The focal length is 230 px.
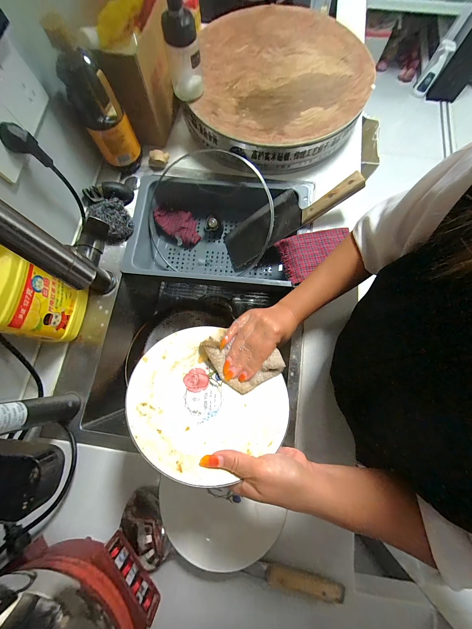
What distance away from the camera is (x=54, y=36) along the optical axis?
348 millimetres

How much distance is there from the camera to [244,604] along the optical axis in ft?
1.18

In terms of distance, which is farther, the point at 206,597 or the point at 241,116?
the point at 241,116

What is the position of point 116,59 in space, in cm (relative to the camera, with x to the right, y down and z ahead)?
(-21.0, -45.1, 41.1)

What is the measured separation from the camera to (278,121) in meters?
0.50

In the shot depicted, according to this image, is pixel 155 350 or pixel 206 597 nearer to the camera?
pixel 155 350

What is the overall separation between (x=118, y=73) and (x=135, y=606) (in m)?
0.84

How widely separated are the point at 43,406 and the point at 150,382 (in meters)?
0.21

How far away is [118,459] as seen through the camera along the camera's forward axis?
15.89 inches

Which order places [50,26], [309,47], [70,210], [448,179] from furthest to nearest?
[309,47], [70,210], [50,26], [448,179]

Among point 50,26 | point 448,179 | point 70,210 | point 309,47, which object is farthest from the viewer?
point 309,47

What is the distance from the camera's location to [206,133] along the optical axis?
51.6 centimetres

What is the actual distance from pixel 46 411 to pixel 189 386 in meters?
0.24

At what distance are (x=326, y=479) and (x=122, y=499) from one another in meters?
0.34

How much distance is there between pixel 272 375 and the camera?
322 millimetres

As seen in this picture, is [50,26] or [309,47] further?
[309,47]

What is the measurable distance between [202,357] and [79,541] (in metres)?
0.34

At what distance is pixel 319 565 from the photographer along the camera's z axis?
1.228ft

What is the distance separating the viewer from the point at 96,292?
0.47 meters

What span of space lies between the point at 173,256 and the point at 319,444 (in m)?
0.51

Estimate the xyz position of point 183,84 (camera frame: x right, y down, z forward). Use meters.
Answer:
(-0.113, -0.497, 0.503)

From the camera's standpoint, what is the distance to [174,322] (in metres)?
0.62

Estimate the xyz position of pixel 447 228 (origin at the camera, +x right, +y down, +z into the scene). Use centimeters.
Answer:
(17.6, -7.2, 19.4)
